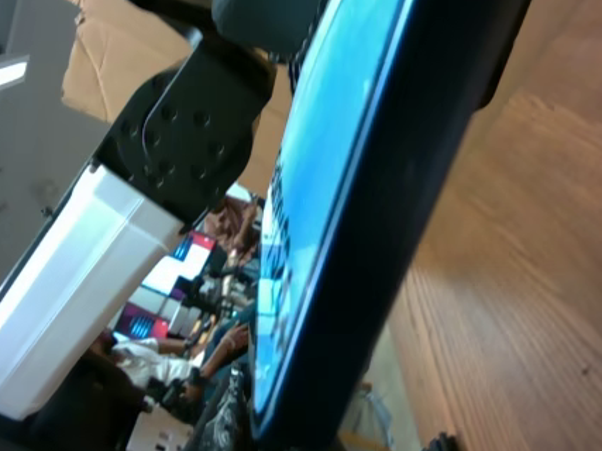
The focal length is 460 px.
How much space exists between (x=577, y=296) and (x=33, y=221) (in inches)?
158.99

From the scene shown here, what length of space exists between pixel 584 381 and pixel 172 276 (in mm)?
2642

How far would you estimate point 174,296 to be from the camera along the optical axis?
108.46 inches

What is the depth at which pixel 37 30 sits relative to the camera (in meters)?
3.39

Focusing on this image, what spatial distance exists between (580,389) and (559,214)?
208 millimetres

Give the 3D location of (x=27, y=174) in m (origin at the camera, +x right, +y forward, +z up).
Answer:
(-2.213, 3.568, 0.416)

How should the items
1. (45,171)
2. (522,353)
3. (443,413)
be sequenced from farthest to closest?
(45,171) → (443,413) → (522,353)

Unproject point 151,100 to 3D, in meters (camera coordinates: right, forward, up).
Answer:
(-0.063, 0.188, 0.052)

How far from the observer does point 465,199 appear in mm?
749

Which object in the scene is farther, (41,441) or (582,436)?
(582,436)

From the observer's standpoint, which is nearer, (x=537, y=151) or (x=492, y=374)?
(x=492, y=374)

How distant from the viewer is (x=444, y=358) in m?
0.62

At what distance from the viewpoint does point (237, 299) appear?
262.3cm

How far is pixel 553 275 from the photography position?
1.688 feet

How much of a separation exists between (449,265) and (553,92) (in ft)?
0.94

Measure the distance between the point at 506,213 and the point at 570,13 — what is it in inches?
13.29

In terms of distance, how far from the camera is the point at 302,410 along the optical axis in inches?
2.49

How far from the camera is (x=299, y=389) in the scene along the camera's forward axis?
0.205 ft

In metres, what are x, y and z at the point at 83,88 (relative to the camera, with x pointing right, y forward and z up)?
(-0.375, 0.767, 0.238)

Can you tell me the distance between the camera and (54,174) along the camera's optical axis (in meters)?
3.61

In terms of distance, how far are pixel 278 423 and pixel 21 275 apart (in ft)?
0.70

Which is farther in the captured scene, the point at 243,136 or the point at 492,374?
the point at 492,374

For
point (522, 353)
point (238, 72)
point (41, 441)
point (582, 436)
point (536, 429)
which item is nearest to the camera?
point (238, 72)
